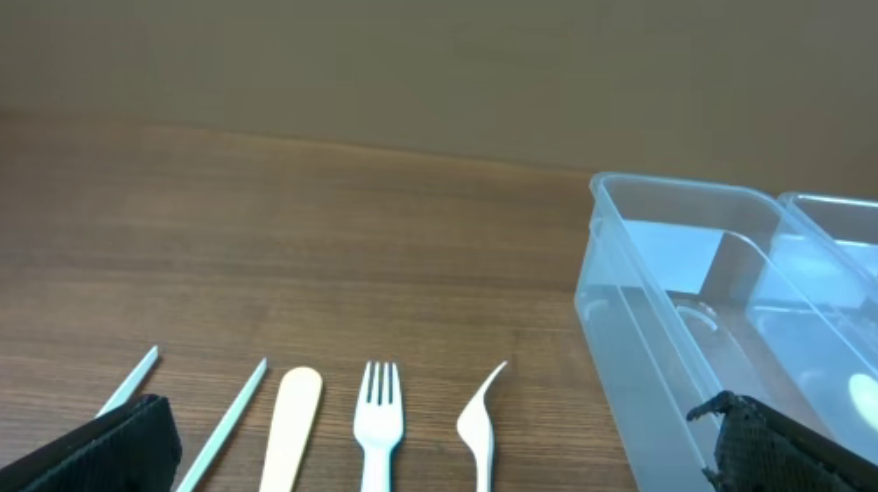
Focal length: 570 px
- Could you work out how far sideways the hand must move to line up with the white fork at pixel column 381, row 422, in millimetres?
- Just about 36 millimetres left.
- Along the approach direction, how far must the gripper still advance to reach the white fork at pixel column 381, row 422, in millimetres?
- 152 millimetres from the fingertips.
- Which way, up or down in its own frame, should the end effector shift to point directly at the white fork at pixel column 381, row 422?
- Go down.
